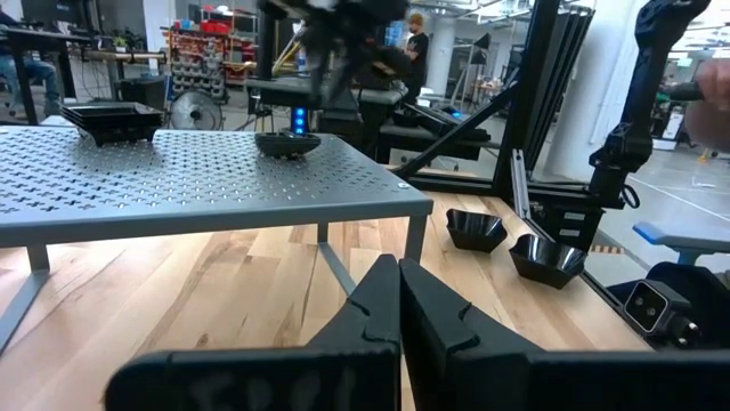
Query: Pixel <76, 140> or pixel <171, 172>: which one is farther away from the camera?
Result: pixel <76, 140>
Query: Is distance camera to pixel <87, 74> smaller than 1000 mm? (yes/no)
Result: no
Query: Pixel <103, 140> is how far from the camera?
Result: about 335 mm
